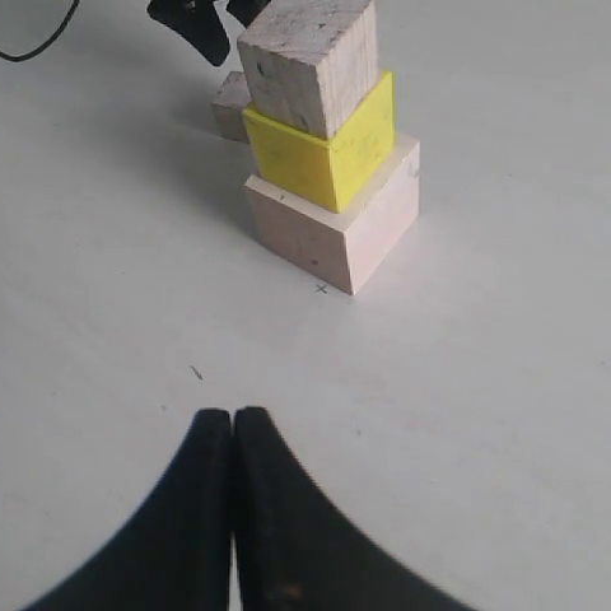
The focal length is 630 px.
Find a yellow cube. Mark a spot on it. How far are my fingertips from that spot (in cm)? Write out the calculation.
Where the fingertips would meet: at (232, 458), depth ≈ 12.0 cm
Yellow cube: at (321, 171), depth ≈ 35.5 cm
Ahead = object depth - fingertip depth = 35.5 - 12.0 = 23.5 cm
Right of the fingertips ≈ 5.3 cm
Down from the fingertips ≈ -9.6 cm
Total distance = sqrt(ahead^2 + right^2 + down^2) = sqrt(23.5^2 + 5.3^2 + (-9.6)^2) = 25.9 cm
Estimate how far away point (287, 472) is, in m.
0.091
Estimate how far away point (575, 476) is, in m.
0.352
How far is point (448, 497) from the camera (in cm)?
36.2
